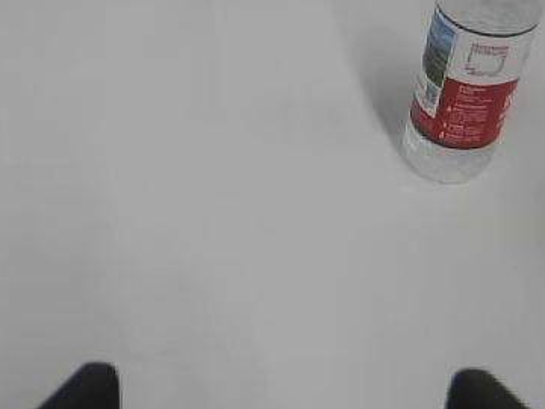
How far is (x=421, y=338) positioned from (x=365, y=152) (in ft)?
0.512

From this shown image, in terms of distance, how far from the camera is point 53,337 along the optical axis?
1.340ft

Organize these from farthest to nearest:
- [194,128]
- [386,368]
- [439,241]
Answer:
[194,128], [439,241], [386,368]

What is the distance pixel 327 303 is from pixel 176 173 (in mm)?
144

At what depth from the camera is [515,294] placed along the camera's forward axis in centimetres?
43.6

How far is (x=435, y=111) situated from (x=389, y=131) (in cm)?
7.5

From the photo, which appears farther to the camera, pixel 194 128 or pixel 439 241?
pixel 194 128

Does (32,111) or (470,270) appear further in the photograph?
(32,111)

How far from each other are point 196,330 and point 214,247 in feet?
0.203

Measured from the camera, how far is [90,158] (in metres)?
0.510

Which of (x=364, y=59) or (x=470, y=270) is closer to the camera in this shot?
(x=470, y=270)

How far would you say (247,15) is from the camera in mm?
640

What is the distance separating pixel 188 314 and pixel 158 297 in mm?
22

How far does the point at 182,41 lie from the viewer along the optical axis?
611mm

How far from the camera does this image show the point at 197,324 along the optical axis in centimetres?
41.6

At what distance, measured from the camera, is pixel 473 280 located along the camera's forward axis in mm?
442

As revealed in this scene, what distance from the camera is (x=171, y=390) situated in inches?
15.26

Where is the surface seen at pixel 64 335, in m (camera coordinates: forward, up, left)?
(0.409, -0.072, 0.114)

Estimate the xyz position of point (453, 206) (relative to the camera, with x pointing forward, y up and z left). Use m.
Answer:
(0.486, -0.001, -0.118)

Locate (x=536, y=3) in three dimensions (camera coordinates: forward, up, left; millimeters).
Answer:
(412, 110, -145)

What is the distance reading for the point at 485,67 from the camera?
431 millimetres

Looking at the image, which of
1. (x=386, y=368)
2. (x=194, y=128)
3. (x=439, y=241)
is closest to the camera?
(x=386, y=368)

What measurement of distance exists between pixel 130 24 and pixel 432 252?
32.9 cm
